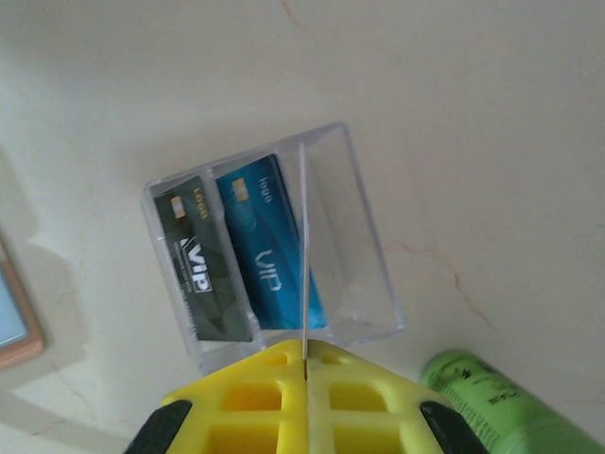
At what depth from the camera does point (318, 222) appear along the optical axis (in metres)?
0.230

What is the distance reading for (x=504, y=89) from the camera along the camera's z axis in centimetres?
23.7

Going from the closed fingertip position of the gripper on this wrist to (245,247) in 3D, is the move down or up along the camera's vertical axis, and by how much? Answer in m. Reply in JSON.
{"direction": "up", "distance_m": 0.023}

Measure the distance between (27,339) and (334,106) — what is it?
229 mm

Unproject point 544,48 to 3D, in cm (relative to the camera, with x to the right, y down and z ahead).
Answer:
(15.8, -11.6, 23.9)

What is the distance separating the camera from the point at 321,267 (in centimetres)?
23.1

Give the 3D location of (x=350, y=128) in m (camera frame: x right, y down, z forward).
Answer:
(0.031, -0.061, 0.230)

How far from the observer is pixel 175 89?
8.70 inches

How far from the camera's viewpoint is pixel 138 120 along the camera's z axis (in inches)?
8.66

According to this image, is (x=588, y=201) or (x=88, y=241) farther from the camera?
(x=588, y=201)

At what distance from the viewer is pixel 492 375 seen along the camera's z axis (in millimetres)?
202

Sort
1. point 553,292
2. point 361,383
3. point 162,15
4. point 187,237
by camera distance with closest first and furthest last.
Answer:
1. point 361,383
2. point 187,237
3. point 162,15
4. point 553,292

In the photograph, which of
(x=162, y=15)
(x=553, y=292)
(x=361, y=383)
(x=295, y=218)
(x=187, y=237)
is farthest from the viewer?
(x=553, y=292)

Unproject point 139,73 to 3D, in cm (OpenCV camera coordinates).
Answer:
(-9.6, -9.1, 21.9)

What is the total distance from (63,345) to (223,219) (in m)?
0.134

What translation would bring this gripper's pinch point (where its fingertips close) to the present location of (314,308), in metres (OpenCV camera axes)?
(0.005, 0.005, 0.082)

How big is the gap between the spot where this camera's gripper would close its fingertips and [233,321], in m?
0.101

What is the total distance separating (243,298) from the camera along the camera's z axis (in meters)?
0.182

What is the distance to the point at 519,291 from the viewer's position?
0.242m

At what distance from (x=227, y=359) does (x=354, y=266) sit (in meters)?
0.097

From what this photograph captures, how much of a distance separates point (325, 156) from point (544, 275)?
0.165 m

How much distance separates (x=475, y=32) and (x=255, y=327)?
225 millimetres

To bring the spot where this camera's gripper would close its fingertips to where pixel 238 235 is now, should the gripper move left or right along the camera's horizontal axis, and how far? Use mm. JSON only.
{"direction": "left", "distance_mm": 34}

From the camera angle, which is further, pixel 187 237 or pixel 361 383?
pixel 187 237

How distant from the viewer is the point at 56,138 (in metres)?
0.216

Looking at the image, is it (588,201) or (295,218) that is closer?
(295,218)

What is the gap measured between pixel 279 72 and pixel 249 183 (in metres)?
0.086
